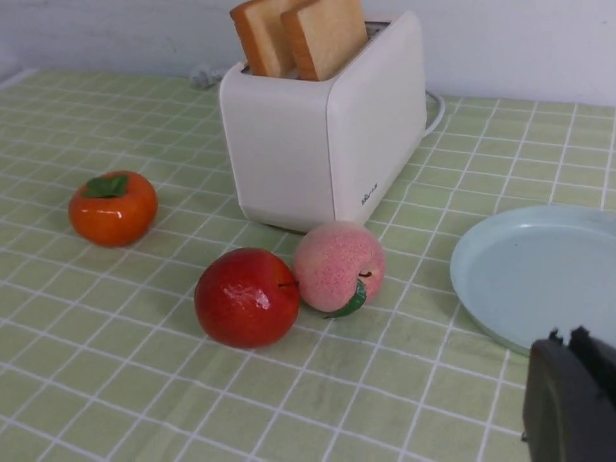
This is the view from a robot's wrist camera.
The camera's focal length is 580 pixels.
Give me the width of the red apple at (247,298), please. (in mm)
82 mm

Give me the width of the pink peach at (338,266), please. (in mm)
76 mm

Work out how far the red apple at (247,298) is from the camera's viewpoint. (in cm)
43.9 cm

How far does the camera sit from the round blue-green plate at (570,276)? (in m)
0.505 m

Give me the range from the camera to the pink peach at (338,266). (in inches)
18.0 in

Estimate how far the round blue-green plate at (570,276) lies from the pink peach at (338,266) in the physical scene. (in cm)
20.6 cm

